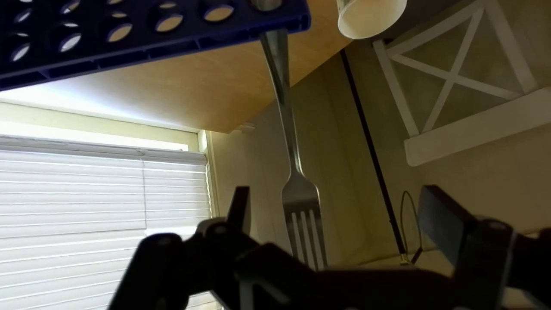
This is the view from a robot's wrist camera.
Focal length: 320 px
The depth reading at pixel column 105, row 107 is 70.5 cm.
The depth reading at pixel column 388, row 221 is 117.6 cm.
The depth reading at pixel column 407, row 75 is 109.0 cm.
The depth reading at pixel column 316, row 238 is 22.2 cm.
